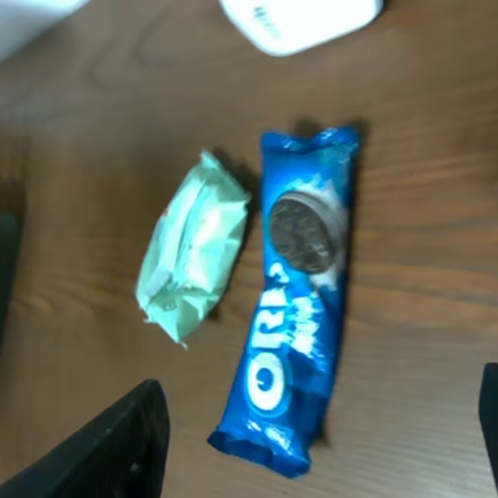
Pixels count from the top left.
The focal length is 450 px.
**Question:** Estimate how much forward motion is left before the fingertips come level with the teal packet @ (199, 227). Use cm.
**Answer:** approx. 18.9 cm

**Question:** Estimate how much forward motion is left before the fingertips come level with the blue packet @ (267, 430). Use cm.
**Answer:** approx. 10.3 cm

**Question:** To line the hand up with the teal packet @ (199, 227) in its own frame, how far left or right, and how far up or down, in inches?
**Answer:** 2.8 in to the left and 1.4 in down

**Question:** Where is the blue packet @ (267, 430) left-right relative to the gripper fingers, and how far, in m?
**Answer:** 0.024 m to the left

